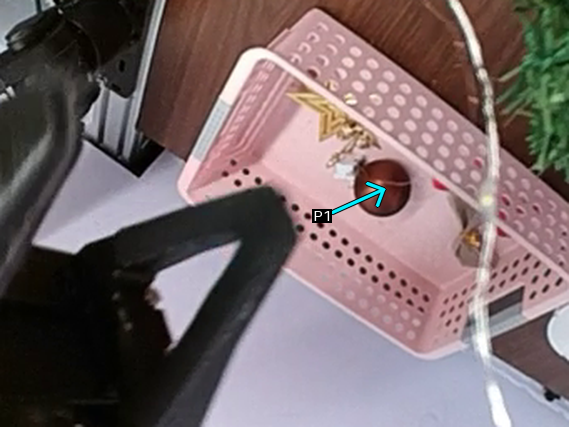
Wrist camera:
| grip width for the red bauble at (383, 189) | 5 centimeters. |
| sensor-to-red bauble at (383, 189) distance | 45 centimeters. |
